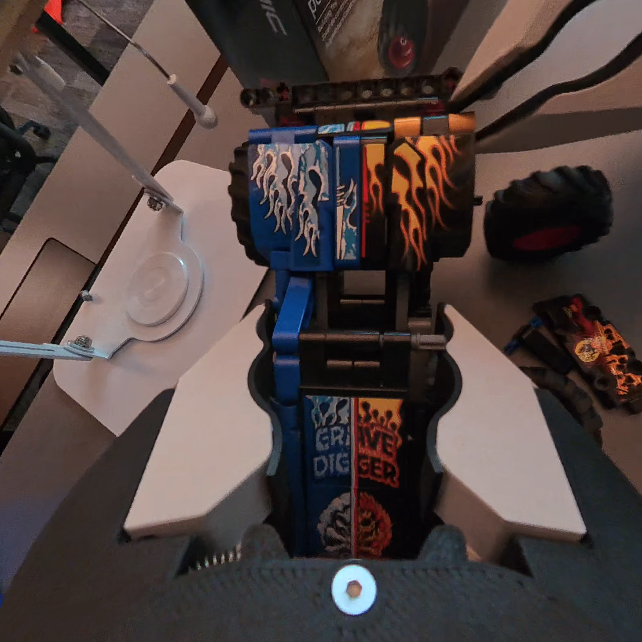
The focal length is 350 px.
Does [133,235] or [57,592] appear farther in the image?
[133,235]

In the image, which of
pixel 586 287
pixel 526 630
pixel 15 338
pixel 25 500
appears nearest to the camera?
pixel 526 630

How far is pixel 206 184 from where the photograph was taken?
322mm

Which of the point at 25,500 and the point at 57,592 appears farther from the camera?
the point at 25,500

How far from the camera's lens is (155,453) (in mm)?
76

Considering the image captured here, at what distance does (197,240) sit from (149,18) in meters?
0.327

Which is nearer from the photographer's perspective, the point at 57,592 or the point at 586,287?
the point at 57,592

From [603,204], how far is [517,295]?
5.7 cm

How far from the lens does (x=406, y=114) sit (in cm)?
11.9

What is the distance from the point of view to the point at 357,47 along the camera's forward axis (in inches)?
7.68

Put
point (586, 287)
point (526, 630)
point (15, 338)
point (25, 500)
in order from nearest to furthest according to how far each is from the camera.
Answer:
1. point (526, 630)
2. point (586, 287)
3. point (25, 500)
4. point (15, 338)

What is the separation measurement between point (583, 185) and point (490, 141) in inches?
3.12

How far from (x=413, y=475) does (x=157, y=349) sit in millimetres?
243

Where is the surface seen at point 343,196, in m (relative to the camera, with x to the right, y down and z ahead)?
(0.008, -0.037, 0.110)

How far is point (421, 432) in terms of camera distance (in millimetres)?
103

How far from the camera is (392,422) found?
0.103m

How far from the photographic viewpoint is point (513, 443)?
0.070m

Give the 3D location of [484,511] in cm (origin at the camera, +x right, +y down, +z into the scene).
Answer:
(2.9, 3.4, 5.8)

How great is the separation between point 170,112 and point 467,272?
0.340 metres

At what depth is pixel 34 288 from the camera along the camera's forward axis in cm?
39.1

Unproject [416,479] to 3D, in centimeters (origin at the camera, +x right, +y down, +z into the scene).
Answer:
(3.0, 4.9, 10.4)

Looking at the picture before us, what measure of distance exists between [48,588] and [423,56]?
1.013ft

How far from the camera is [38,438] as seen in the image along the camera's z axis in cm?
32.4
